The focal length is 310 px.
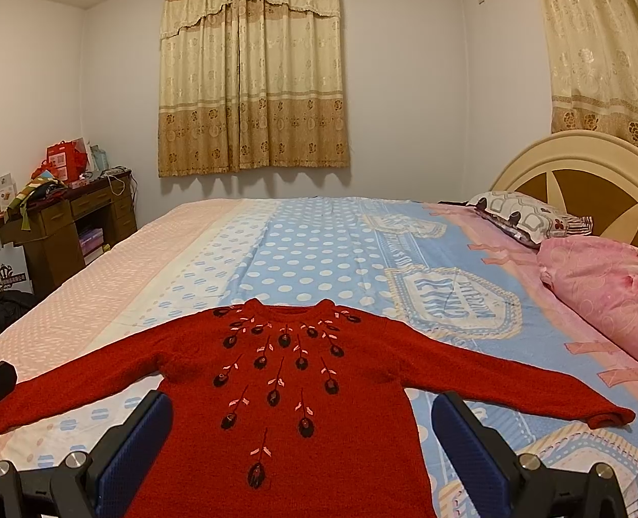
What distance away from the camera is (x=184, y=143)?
7.660 feet

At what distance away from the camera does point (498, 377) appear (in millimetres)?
413

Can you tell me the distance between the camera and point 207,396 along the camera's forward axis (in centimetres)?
39.2

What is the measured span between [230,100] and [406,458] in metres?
2.583

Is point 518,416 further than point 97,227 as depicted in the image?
No

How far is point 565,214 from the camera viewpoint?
103.5 cm

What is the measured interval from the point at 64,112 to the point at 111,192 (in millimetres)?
1042

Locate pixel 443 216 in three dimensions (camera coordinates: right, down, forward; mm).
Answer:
(576, -209, 1368)

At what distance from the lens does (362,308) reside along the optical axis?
25.43 inches

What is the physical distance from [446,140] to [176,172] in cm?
226.2

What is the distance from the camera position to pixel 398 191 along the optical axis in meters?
2.511

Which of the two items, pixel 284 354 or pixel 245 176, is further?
pixel 245 176

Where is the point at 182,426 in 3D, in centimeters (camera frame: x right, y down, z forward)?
(-18.1, 21.8, 34.2)

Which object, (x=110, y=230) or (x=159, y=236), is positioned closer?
(x=159, y=236)

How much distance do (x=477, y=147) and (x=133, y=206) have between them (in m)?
2.999

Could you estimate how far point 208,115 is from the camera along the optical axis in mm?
2253

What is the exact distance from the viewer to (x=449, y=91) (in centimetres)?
217.4

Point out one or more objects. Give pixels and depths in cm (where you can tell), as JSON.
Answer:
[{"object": "headboard", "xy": [603, 183]}, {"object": "patterned pillow", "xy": [527, 218], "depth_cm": 108.4}, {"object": "pink quilt", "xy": [629, 304]}]
